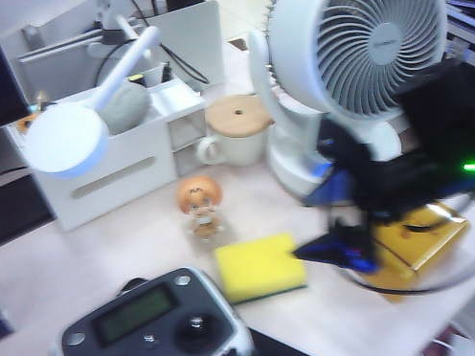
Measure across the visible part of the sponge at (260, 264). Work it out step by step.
Real size ≈ 7.2 cm
Opposite edges: (255, 240), (267, 295)
Size in the image = √((267 − 255)² + (295 − 240)²) = 56 px
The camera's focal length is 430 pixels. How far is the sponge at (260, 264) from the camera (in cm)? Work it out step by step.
Distance from the camera = focal length × real size / size in the image = 430 × 7.2 / 56 = 55.3 cm
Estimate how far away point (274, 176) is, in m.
0.689
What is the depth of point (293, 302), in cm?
53.2
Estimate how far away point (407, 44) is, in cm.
51.8
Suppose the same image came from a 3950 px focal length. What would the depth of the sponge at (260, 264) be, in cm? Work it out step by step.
Distance from the camera = focal length × real size / size in the image = 3950 × 7.2 / 56 = 507.9 cm
